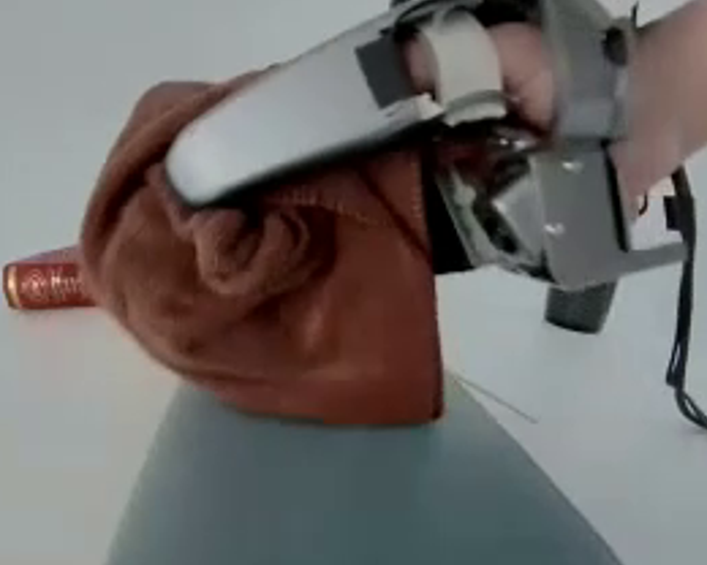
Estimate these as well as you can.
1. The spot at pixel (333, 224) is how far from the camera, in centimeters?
15.7 centimeters
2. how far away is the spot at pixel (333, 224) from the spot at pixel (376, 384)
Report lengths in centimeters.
6.4 centimeters
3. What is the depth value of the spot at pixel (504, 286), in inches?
24.9 inches
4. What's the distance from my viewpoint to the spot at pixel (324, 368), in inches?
6.3 inches
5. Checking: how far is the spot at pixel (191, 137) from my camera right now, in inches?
5.5 inches
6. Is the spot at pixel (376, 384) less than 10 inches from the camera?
yes
